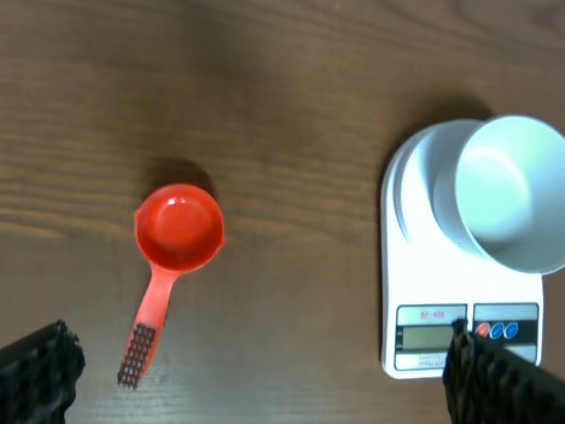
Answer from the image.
[request] Guess how far the surface at (497, 222) is from the lens.
[reply] 33.8 cm
[request] What distance is there between the surface at (534, 343) and the surface at (497, 222)?
[reply] 11.9 cm
[request] how far apart the surface at (379, 73) and the surface at (91, 276)
[reply] 31.3 cm
[request] From the camera's viewpoint, is the surface at (139, 307) closer in than the surface at (534, 343)?
[reply] yes
